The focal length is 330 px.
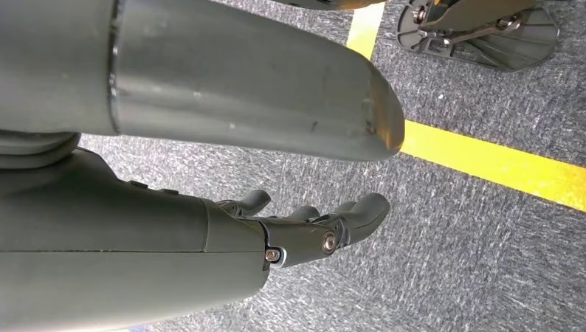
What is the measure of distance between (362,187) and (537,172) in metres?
0.234

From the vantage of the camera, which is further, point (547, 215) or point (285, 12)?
point (285, 12)

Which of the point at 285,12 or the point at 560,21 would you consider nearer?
the point at 560,21

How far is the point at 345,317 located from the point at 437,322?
5.74 inches

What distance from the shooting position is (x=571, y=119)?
14.85 inches

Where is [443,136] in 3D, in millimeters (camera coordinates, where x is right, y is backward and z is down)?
(214, -462, -41)

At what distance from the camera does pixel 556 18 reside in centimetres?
38.2

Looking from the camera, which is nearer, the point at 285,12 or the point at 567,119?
the point at 567,119

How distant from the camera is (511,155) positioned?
414 mm

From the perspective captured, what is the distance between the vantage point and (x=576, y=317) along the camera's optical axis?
38.1 centimetres

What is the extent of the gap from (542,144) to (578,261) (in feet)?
0.468

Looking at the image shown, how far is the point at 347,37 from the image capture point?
1.806 ft

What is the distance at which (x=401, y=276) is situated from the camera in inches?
19.47

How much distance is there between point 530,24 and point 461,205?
9.47 inches

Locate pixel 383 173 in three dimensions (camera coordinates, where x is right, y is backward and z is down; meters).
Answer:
(0.140, -0.510, 0.011)

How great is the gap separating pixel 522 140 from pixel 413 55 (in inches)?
7.49

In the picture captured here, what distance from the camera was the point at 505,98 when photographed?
0.417 meters

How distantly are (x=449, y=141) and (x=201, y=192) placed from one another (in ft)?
1.691

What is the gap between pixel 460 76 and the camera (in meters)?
0.449

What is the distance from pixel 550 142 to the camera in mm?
390

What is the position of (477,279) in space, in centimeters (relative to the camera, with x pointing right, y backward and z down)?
(24.8, -43.7, 15.2)
